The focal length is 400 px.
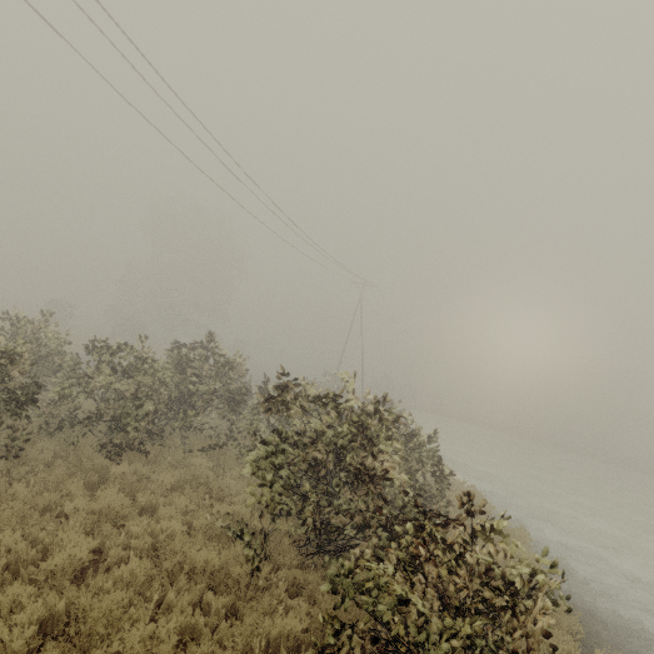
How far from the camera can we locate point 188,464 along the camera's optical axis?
11.5 metres

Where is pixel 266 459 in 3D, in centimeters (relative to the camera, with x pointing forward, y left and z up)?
(677, 98, -221)

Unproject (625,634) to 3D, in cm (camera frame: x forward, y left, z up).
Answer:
(866, -662, -680)

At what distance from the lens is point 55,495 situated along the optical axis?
7.93 metres

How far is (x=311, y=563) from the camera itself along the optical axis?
828 centimetres

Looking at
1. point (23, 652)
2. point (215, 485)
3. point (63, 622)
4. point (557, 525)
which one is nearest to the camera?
point (23, 652)

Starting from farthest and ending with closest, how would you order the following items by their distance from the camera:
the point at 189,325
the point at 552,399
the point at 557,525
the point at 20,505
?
the point at 552,399 > the point at 189,325 > the point at 557,525 > the point at 20,505

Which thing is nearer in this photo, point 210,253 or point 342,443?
point 342,443

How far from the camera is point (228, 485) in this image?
10.7m

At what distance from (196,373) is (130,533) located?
586 centimetres

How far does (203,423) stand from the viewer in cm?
1286

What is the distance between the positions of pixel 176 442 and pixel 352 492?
24.9ft

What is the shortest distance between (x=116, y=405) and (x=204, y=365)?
296 centimetres

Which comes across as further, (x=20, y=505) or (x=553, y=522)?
(x=553, y=522)

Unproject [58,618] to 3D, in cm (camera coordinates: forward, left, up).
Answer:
(529, 336, -366)

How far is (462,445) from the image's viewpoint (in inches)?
1350

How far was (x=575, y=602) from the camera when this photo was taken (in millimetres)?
9597

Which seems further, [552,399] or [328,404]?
[552,399]

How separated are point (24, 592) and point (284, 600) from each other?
3.51 m

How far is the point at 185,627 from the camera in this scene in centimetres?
571
